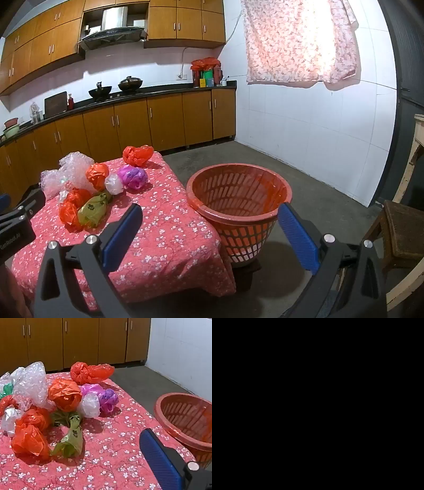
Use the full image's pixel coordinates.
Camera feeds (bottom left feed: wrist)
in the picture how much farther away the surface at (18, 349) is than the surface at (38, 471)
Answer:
Around 124 centimeters deeper.
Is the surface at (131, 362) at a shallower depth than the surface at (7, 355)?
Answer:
no
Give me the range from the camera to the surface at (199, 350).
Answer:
Estimated at 149 centimeters.
